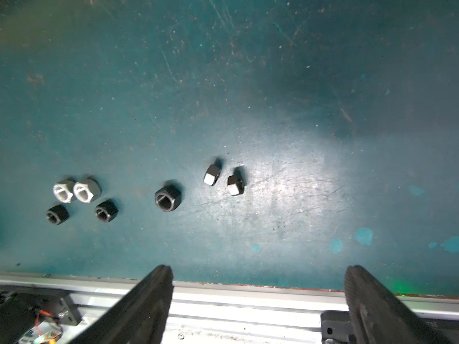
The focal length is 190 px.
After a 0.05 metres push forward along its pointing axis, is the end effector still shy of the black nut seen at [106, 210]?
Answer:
yes
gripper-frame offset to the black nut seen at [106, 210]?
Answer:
left by 0.178 metres, down by 0.058 metres, forward by 0.122 metres
